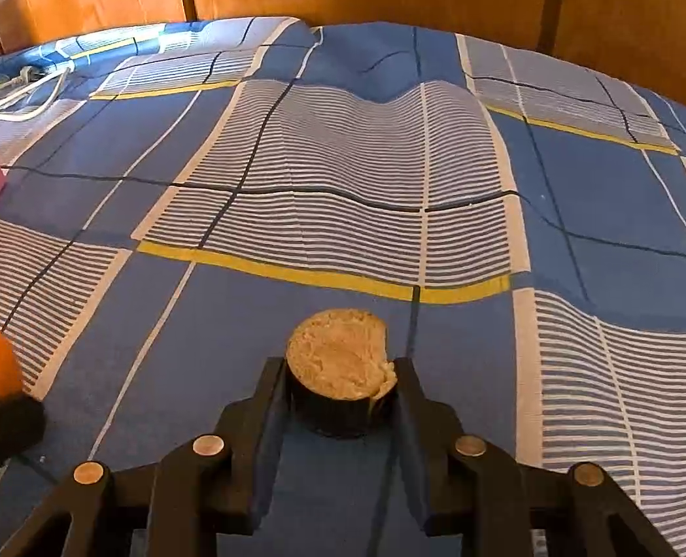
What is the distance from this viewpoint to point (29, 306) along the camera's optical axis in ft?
0.48

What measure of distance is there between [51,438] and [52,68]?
551mm

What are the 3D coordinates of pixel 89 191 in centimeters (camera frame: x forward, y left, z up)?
(20.1, 15.1, 5.0)

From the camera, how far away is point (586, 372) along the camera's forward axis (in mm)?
115

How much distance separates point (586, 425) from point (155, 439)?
0.450 ft

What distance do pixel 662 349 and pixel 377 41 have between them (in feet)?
1.01

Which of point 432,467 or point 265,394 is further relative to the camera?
point 265,394

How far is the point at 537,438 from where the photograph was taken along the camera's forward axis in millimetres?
106

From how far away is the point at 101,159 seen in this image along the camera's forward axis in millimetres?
223

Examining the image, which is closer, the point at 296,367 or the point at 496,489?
the point at 496,489

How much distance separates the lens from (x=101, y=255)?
6.57 inches

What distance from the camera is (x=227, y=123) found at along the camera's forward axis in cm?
23.7

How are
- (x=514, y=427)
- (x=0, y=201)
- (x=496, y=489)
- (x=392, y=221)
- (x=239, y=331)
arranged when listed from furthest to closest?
1. (x=0, y=201)
2. (x=392, y=221)
3. (x=239, y=331)
4. (x=514, y=427)
5. (x=496, y=489)

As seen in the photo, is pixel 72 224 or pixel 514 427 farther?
pixel 72 224

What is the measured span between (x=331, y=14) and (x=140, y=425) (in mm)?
397

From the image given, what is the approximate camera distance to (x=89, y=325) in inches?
5.55

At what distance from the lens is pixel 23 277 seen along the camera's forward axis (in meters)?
0.16

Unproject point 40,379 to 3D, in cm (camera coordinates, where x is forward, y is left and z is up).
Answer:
(12.2, 11.9, -4.1)

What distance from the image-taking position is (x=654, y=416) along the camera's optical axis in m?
0.11

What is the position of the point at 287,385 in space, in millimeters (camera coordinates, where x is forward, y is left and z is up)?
(108, 15, -30)

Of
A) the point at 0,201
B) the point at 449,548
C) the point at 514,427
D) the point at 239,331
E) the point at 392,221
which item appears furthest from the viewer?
the point at 0,201

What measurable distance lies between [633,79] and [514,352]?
1.331 ft

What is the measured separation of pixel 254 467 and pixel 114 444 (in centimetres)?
7.0
